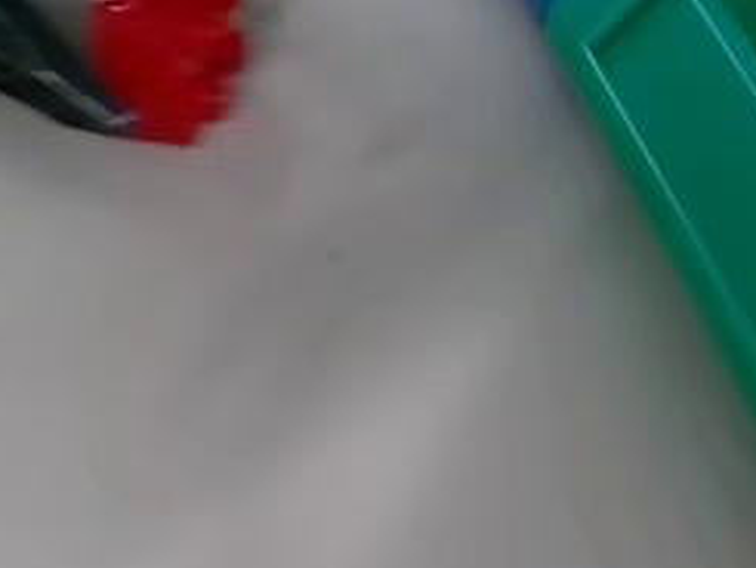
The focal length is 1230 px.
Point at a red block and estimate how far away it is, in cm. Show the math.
Location: (165, 32)
Endpoints: (91, 33), (245, 33)
Size in the image = 245 - 91 = 154 px
Actual size: about 3.1 cm
Depth = focal length * actual size / size in the image = 1230 * 3.1 / 154 = 24.8 cm
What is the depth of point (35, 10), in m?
0.253
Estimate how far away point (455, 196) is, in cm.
25.5
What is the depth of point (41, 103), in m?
0.253
